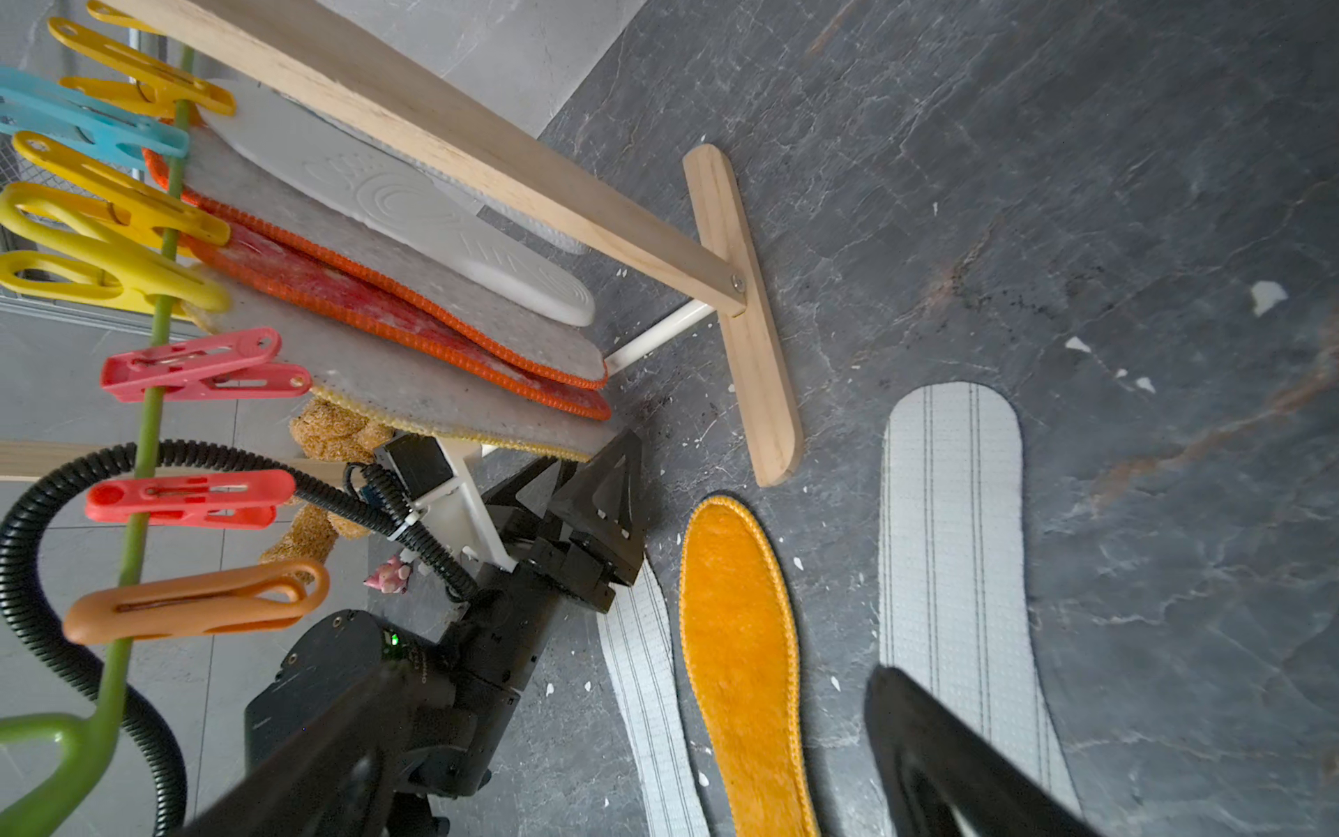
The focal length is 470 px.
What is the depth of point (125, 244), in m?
0.165
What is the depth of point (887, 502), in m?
0.231
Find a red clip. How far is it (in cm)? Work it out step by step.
Location: (220, 367)
Edge pixels: (204, 337), (207, 399)
Apparent size = √((207 − 204)² + (399 − 337)²) = 62 px
Real size ≈ 2.2 cm
Depth = focal length × real size ÷ apparent size = 470 × 2.2 ÷ 62 = 16.7 cm
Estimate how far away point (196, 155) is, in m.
0.209
